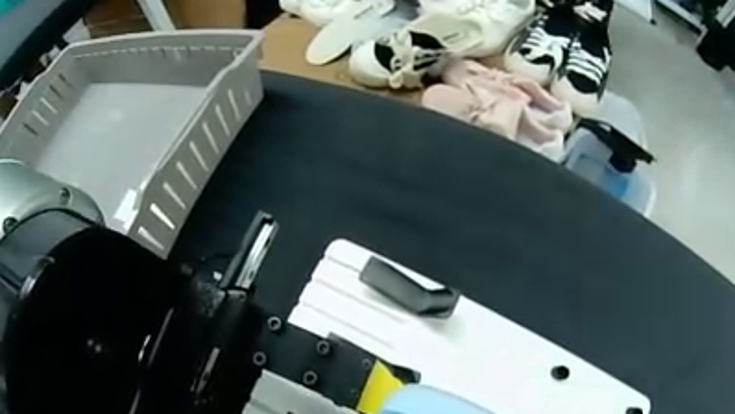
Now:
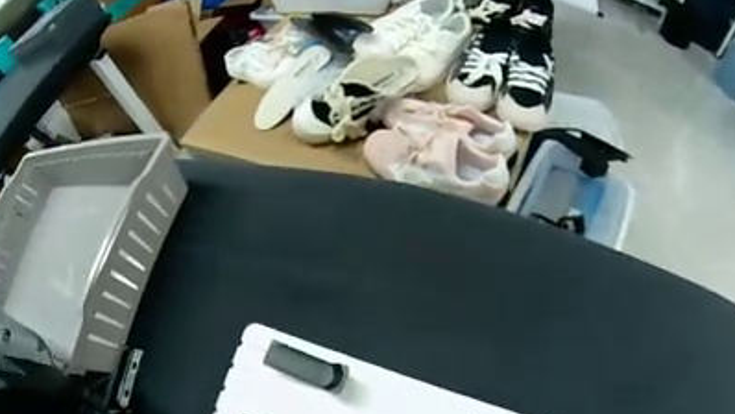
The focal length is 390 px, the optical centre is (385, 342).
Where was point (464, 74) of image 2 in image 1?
[526, 49]
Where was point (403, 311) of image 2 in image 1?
[495, 251]
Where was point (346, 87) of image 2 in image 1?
[415, 36]
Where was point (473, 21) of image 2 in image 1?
[537, 2]
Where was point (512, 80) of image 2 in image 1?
[571, 64]
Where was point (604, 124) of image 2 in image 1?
[632, 124]
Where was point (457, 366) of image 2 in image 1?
[542, 313]
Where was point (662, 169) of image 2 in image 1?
[680, 177]
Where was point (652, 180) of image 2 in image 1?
[671, 186]
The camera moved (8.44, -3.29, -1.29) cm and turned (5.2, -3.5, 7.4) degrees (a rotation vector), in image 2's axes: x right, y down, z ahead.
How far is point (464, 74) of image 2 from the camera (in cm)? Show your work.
In image 1: (526, 49)
Lens distortion: too large to triangulate
Estimated depth: about 61.1 cm
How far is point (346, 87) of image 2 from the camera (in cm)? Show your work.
In image 1: (415, 36)
Lens distortion: too large to triangulate
Estimated depth: about 55.9 cm
